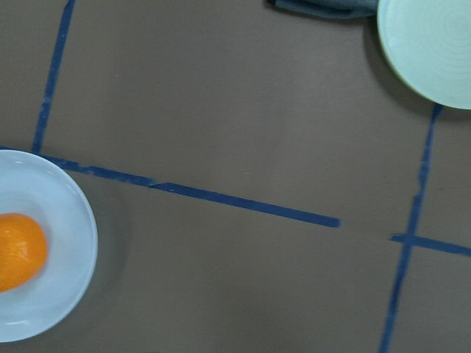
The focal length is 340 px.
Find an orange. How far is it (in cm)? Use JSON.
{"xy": [23, 243], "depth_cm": 31.6}
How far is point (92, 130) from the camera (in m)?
0.354
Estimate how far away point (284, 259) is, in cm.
35.0
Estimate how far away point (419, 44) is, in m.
0.351
